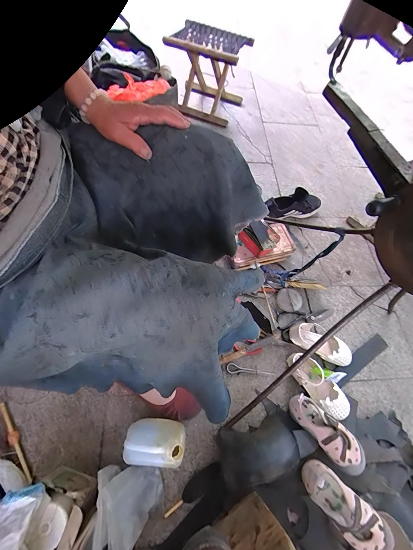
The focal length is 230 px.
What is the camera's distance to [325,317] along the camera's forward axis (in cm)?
74.6

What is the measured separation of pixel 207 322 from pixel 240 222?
28.8 centimetres

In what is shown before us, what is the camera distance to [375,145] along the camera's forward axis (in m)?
0.42

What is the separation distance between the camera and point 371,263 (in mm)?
893

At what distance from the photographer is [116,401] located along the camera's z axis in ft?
1.94

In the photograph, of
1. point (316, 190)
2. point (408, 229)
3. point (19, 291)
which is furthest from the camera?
point (316, 190)

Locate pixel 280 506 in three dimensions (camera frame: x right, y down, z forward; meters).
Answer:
(0.165, 0.514, 0.519)

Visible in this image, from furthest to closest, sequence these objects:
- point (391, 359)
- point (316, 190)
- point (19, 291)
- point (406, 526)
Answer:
point (316, 190) > point (391, 359) > point (406, 526) > point (19, 291)

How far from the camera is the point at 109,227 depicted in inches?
16.05

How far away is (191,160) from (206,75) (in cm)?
129.7

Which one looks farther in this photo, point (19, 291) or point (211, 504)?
point (211, 504)

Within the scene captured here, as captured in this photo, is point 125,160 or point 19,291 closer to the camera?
point 19,291

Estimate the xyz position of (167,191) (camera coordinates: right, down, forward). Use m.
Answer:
(-0.068, -0.146, 0.412)

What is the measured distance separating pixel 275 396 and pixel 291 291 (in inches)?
12.17

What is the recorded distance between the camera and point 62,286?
0.881 ft

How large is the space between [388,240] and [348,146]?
1.58m

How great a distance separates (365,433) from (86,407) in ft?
2.29

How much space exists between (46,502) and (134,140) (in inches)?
25.74

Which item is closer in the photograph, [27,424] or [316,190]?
[27,424]

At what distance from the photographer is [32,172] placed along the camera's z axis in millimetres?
282

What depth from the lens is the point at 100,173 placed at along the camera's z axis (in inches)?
14.83

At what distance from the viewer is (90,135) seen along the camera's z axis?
0.39 metres

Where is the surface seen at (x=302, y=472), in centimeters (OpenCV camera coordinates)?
(20.9, 43.1, 50.9)
